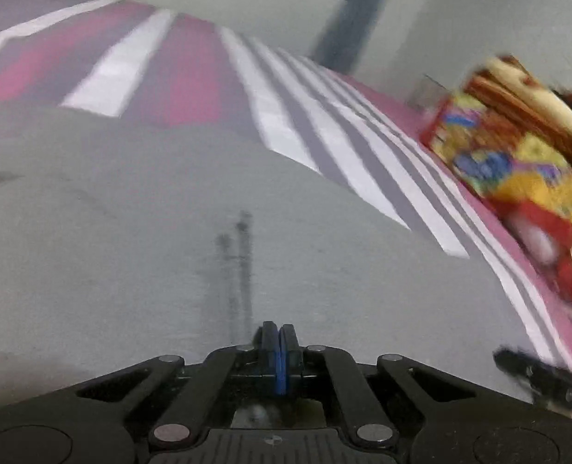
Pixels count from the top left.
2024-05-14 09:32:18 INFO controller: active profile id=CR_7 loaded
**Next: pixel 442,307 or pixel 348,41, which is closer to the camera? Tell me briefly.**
Going with pixel 442,307.

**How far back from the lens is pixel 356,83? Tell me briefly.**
Roughly 118.4 centimetres.

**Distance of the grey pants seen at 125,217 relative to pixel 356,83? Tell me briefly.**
Around 121.2 centimetres.

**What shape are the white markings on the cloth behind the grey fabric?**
Long, narrow bands

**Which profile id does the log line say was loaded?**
CR_7

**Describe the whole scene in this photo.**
A black gripper at the bottom of the view is close to a piece of plain grey fabric with a crease or fold in it. The fabric lies on a cloth with white, pink and greyish-purple stripes. Something blurry and brightly coloured, with red, yellow and blue on it, is at the right.

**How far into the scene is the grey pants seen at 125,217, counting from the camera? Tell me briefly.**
15.5 centimetres.

